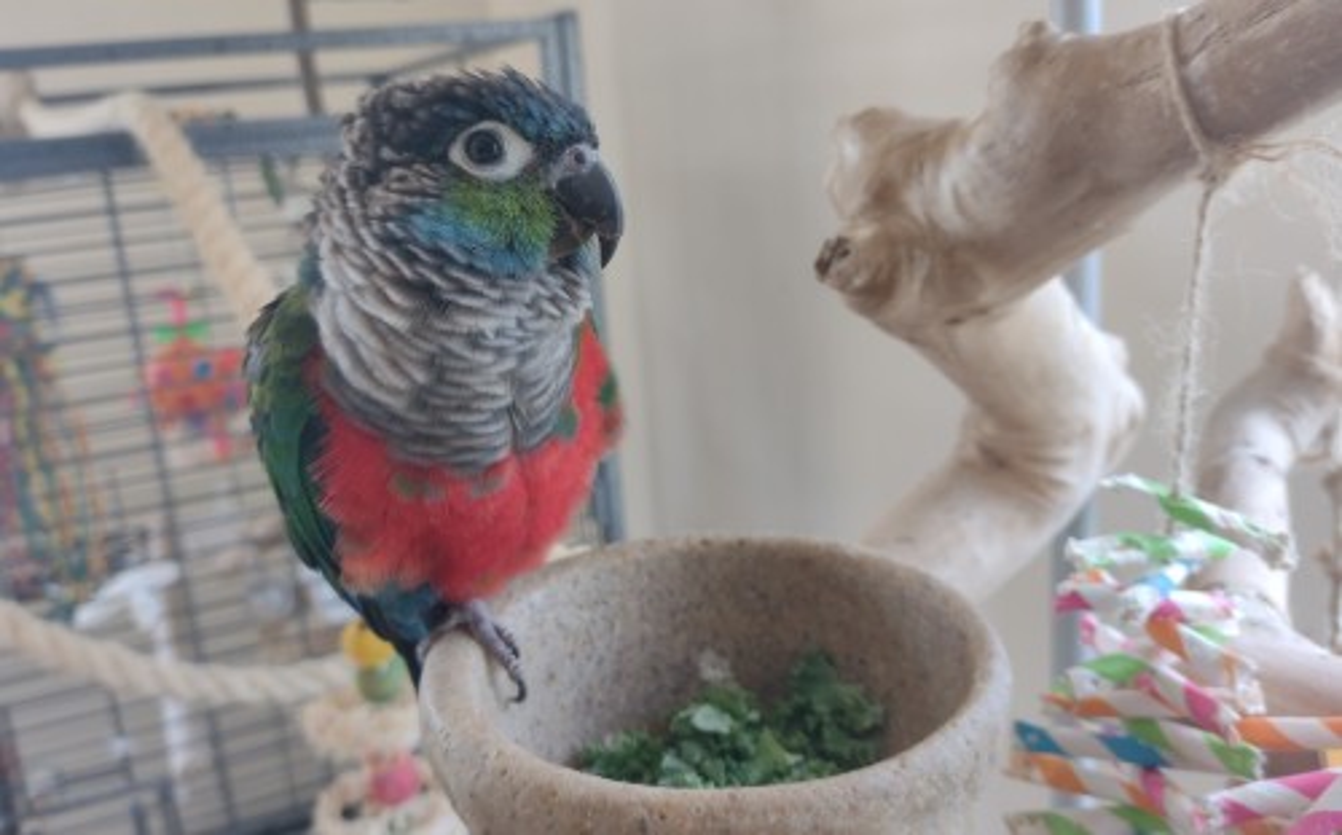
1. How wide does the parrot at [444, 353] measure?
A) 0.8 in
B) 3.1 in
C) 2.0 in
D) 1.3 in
B
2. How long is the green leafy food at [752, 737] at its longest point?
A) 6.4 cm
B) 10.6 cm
A
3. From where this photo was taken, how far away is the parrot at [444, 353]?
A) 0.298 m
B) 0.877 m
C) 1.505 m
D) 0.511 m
A
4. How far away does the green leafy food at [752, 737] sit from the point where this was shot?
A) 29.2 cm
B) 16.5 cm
A
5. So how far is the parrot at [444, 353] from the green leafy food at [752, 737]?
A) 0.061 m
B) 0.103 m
B
